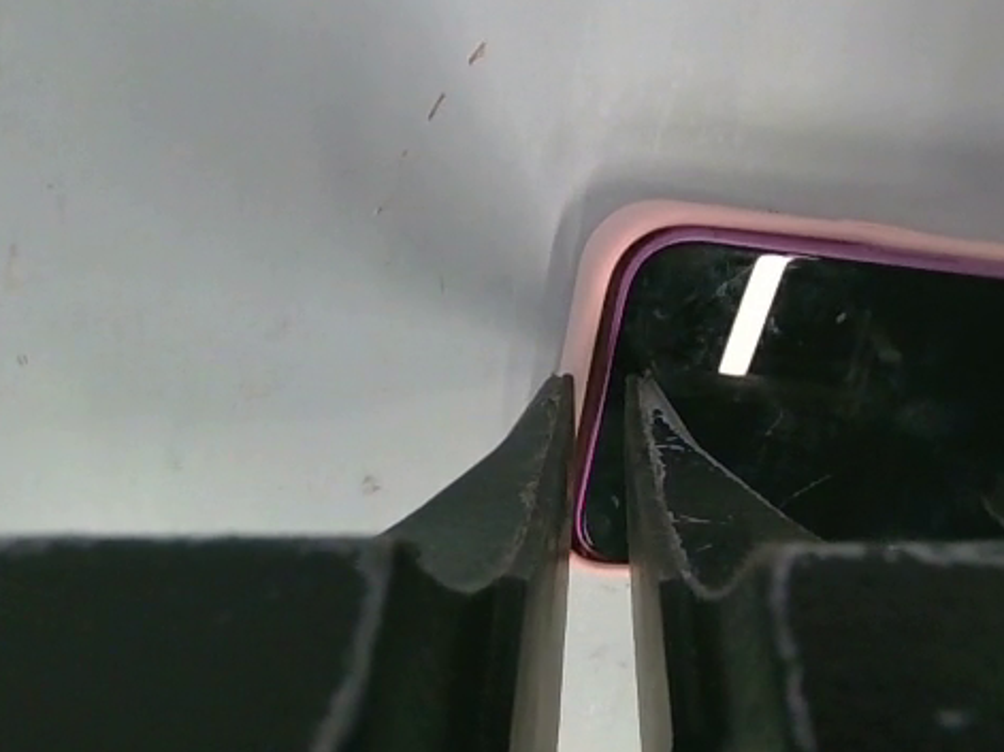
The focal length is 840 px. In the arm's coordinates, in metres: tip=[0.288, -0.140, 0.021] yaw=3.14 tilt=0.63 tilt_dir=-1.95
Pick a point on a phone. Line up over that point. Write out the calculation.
Phone: at (881, 376)
Where the gripper would land: (595, 388)
Gap right in the image ≈ 0.058 m
Gap up in the image ≈ -0.004 m
Image right, in the arm's axes = (cos(yaw), sin(yaw)) = (cos(3.14), sin(3.14)) = (-1.000, 0.002)
Image up, in the arm's axes = (-sin(yaw), cos(yaw)) = (-0.002, -1.000)
Move = gap right · image right + gap up · image up = 0.058 · (-1.000, 0.002) + (-0.004) · (-0.002, -1.000) = (-0.058, 0.004) m
Goal = tip + move = (0.288, -0.140) + (-0.058, 0.004) = (0.230, -0.136) m
Length of the move = √((-0.058)² + 0.004²) = 0.058 m
Already lined up (within 0.02 m)? 0.058 ≥ 0.02, so no
